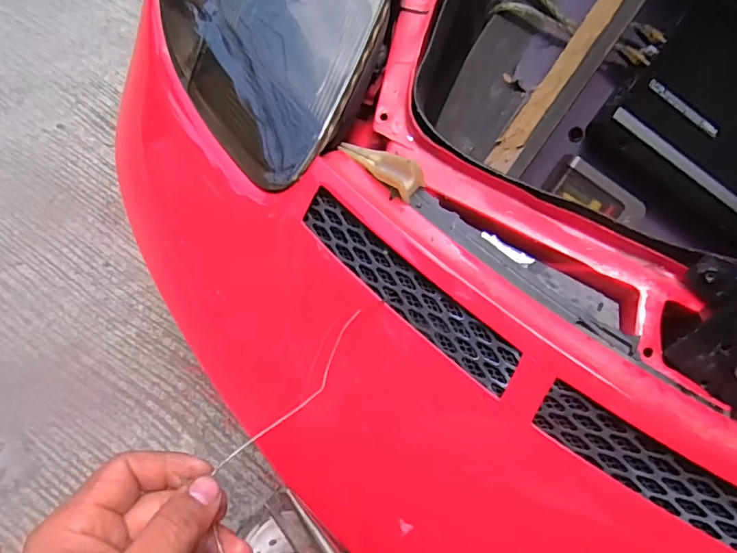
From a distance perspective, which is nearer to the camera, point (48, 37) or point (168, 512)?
point (168, 512)

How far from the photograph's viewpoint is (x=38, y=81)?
1.248 metres

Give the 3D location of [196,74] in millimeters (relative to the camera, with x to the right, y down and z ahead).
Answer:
(-175, -207, 521)

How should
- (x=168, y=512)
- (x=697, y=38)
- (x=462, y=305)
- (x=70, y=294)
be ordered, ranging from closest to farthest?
(x=168, y=512), (x=462, y=305), (x=697, y=38), (x=70, y=294)

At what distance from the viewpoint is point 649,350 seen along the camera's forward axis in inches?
15.81

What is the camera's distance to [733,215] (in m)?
0.631

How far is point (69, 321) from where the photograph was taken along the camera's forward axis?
0.938 meters

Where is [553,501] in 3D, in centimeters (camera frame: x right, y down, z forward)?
(47.2, 57.6, 130.6)

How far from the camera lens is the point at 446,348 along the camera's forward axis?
39.7cm

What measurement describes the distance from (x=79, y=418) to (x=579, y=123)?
2.899 ft

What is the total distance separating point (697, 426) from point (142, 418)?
0.801m

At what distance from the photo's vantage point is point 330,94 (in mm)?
458

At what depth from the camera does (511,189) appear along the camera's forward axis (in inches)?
17.74

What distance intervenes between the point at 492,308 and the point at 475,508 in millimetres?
1225

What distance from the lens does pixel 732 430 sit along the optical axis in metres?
0.369

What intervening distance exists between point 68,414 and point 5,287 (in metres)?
0.299

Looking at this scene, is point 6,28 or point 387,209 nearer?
point 387,209

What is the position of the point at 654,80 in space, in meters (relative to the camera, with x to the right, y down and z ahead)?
(0.323, -0.221, 0.576)

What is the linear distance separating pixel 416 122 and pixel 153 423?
685 mm

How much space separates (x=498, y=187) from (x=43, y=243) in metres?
0.947

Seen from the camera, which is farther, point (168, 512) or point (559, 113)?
point (559, 113)

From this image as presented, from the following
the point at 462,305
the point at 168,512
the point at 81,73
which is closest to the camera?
the point at 168,512

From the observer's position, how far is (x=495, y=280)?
414 millimetres
